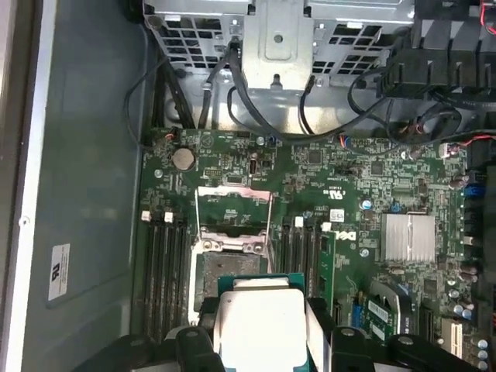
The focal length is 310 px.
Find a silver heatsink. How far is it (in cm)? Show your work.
Position in the image: (408, 234)
Edges: (381, 237), (435, 237)
Size in pixels = 435 − 381 = 54 px
Actual size ≈ 4.6 cm
Depth = focal length × actual size ÷ size in pixels = 310 × 4.6 ÷ 54 = 26.4 cm
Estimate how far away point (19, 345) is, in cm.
13.6
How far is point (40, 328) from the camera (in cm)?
16.4
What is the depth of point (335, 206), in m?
0.285
